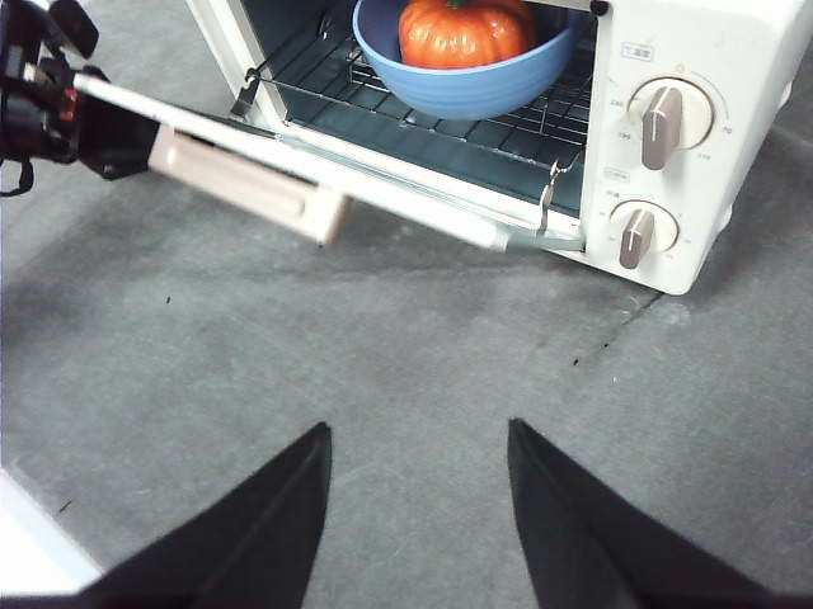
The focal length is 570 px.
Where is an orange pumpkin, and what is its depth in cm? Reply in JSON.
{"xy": [441, 32], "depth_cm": 32.8}
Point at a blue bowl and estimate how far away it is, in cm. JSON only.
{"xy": [484, 91], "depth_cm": 32.1}
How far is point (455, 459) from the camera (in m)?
0.34
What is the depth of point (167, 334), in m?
0.43
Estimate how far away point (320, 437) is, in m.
0.11
